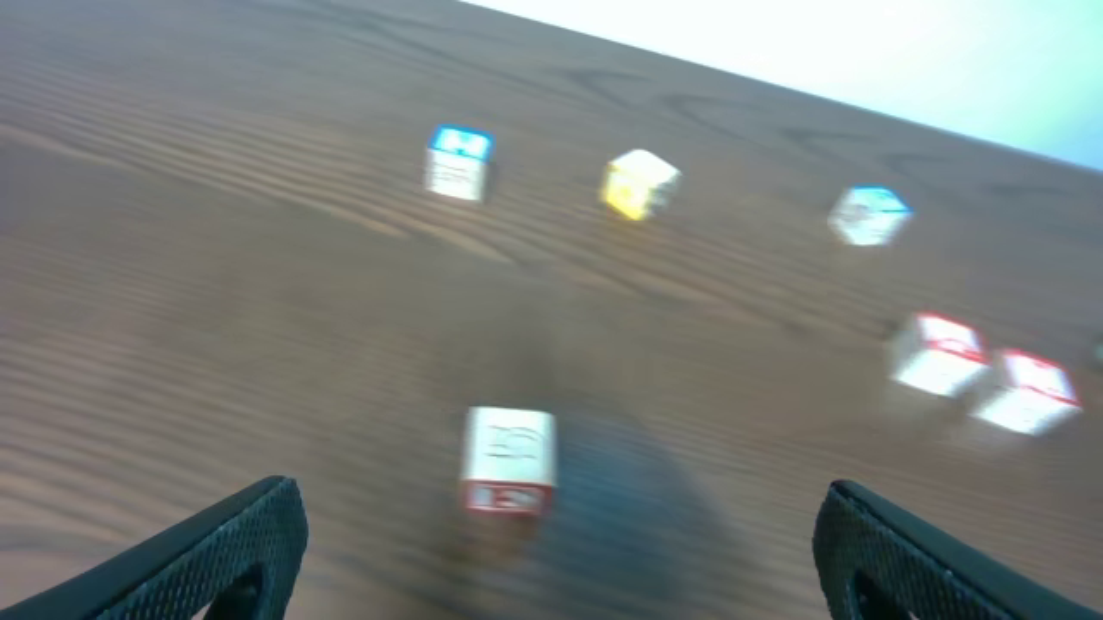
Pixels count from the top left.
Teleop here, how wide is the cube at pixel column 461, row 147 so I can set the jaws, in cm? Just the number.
3.4
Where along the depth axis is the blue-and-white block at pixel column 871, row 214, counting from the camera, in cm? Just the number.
37.7
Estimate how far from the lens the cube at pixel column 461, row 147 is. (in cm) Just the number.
32.3
